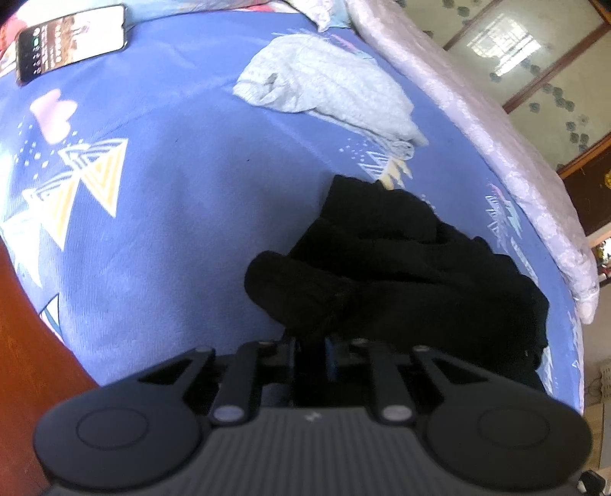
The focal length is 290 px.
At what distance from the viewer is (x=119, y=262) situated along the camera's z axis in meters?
0.151

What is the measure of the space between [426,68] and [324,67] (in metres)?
0.565

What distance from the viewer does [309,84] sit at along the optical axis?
1.018ft

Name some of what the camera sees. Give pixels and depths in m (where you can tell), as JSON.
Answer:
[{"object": "folded pale grey garment", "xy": [328, 88], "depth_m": 0.321}, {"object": "black pants", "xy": [420, 267]}, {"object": "lilac quilt", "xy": [496, 152], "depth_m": 0.696}, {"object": "blue patterned bed sheet", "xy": [172, 228], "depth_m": 0.182}, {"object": "phone", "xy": [70, 41]}]

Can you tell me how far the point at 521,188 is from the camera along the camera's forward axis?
2.347 feet

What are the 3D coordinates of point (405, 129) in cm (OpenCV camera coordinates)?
(13.7, -19.7, 37.4)

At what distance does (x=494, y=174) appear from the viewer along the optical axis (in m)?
0.720

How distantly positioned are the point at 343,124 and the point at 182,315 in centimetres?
31.8

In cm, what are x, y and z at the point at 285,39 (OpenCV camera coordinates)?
(-4.3, -33.6, 33.0)

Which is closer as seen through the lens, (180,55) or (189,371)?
(189,371)

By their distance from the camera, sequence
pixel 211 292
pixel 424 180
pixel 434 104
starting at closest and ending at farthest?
pixel 211 292
pixel 424 180
pixel 434 104

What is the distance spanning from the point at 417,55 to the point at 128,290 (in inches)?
38.22

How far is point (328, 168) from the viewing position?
0.303 m

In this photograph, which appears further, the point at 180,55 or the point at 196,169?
the point at 180,55

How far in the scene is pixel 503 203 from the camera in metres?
0.645

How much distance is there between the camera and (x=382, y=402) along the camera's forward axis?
2.42 inches

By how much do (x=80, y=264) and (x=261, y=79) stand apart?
0.263 metres

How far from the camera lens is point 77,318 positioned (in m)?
0.124
